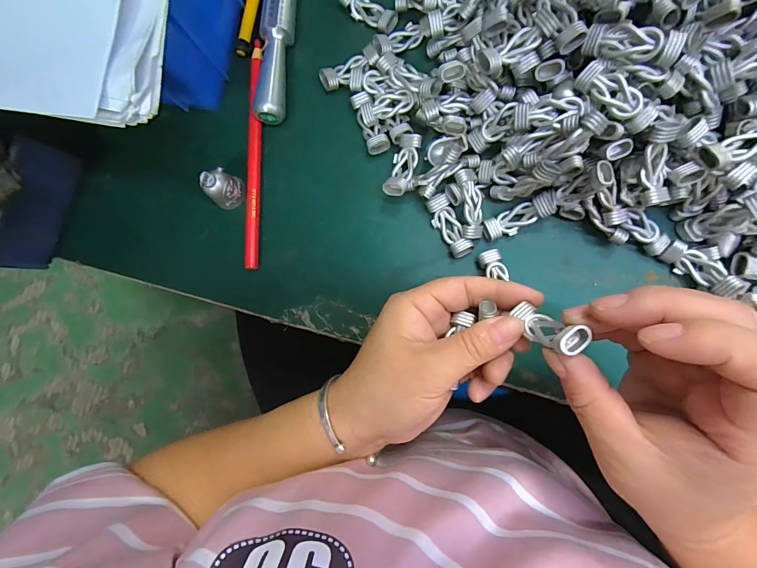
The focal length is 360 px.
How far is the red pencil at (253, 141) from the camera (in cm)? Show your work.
Edge pixels: (258, 39), (251, 270)
Physical size across the line of sight ≈ 16.9 cm
Size in the image = √((258 - 251)² + (270 - 39)²) = 231 px
Depth = focal length × physical size / size in the image = 360 × 16.9 / 231 = 26.3 cm
